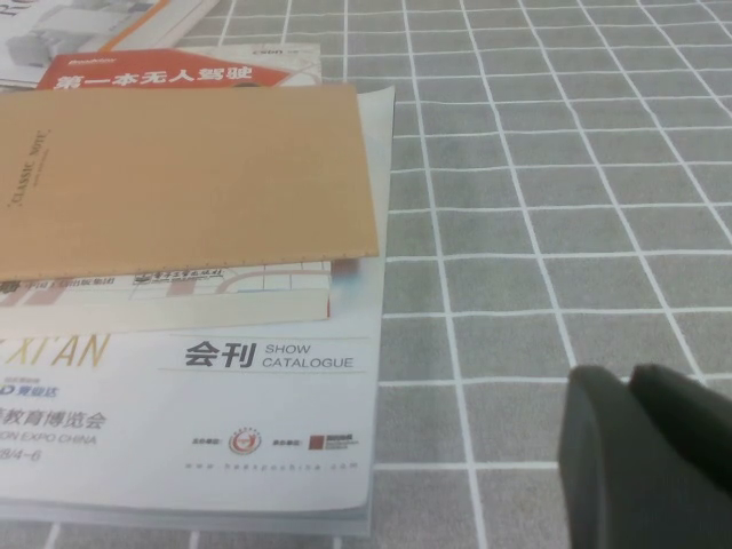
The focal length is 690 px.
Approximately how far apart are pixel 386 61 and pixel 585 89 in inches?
5.16

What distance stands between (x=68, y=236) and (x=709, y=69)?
403mm

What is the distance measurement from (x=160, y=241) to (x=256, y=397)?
0.264 ft

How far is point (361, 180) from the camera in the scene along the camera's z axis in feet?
1.01

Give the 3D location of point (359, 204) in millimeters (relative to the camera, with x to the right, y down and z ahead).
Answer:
(1, -34, 296)

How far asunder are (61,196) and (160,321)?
83mm

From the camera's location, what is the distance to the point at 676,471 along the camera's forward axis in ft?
0.21

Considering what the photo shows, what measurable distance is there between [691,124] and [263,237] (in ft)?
0.89

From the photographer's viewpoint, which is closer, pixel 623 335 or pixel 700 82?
pixel 623 335

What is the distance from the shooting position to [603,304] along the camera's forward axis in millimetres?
296

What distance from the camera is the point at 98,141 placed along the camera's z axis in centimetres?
33.3

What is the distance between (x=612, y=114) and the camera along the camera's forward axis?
41.1 centimetres

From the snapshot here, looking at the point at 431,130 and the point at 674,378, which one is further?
the point at 431,130

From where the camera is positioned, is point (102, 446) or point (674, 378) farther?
point (102, 446)

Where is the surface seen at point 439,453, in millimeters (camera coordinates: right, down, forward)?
(29, 60, 243)

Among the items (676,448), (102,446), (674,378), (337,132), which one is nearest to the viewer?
(676,448)

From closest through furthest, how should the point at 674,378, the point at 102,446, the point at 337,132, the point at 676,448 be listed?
the point at 676,448, the point at 674,378, the point at 102,446, the point at 337,132

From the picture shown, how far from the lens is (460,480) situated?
0.23 m

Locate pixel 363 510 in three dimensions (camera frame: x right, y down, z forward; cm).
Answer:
(0.2, 7.2, 22.0)

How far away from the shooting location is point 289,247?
0.28 meters

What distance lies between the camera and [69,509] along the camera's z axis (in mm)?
223

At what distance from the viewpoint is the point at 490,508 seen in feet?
0.75

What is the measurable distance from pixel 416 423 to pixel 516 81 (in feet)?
0.90
